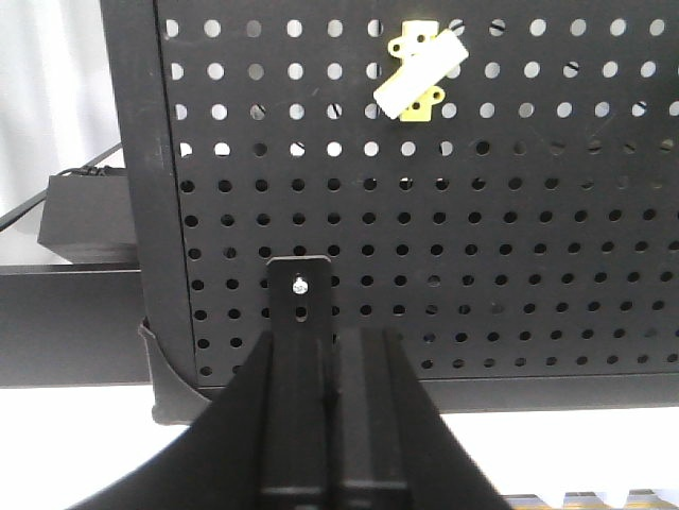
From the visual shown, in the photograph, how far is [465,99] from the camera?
0.216 m

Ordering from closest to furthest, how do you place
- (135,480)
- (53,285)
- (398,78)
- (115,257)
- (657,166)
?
(135,480) → (398,78) → (657,166) → (53,285) → (115,257)

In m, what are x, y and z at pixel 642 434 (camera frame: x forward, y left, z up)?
(0.269, -0.160, -0.103)

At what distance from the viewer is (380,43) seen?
0.676 ft

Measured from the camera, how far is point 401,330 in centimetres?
25.6

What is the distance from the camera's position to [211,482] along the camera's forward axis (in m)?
0.063

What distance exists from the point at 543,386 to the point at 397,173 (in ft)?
0.457

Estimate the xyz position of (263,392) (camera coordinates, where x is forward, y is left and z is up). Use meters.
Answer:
(0.085, 0.011, -0.026)

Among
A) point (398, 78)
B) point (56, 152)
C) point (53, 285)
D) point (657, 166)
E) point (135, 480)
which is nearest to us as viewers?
point (135, 480)

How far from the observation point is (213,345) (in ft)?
0.840

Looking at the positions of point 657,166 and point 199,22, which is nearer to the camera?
point 199,22

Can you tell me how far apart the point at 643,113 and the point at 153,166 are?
20.7 centimetres

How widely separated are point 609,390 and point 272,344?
9.42 inches

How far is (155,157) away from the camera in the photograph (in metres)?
0.221

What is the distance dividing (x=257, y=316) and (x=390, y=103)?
11.9cm

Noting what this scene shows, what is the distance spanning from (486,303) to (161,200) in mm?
158

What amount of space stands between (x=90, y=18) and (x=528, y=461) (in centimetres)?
91.2

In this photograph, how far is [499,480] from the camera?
264mm

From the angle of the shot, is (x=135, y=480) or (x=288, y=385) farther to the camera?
(x=288, y=385)

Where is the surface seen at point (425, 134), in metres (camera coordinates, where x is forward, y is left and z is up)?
(0.221, -0.041, 0.041)

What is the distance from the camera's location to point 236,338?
259mm

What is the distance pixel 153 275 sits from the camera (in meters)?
0.241
